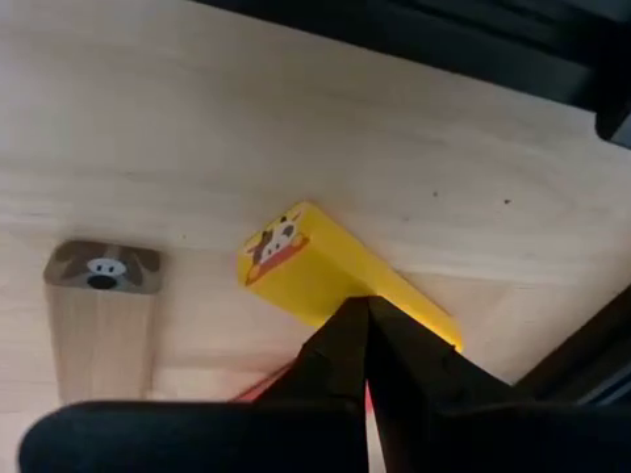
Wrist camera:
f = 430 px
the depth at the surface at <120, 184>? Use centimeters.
It's 8.9 centimeters away.
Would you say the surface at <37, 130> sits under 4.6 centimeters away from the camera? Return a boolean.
False
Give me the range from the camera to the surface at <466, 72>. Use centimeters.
Roughly 6.4 centimeters from the viewpoint.
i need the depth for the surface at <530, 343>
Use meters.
Its depth is about 0.154 meters.
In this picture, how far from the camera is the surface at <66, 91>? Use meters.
0.074 meters, roughly.
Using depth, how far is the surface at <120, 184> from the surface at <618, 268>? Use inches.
Approximately 5.6 inches.
